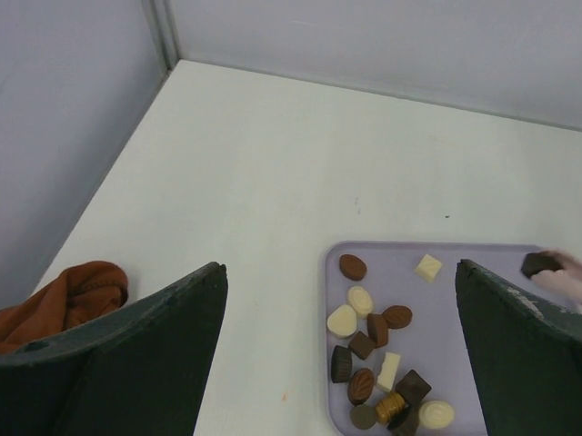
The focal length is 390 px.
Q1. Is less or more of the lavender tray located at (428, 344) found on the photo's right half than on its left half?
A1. More.

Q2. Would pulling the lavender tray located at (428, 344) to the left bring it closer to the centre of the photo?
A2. Yes.

